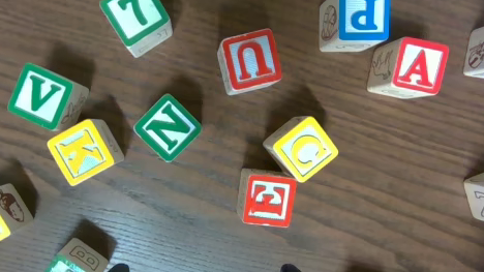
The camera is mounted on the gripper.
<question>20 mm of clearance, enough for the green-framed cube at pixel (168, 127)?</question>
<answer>no</answer>
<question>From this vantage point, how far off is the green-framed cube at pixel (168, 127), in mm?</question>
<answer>roughly 194 mm</answer>
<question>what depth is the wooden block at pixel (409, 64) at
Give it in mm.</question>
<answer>roughly 194 mm</answer>
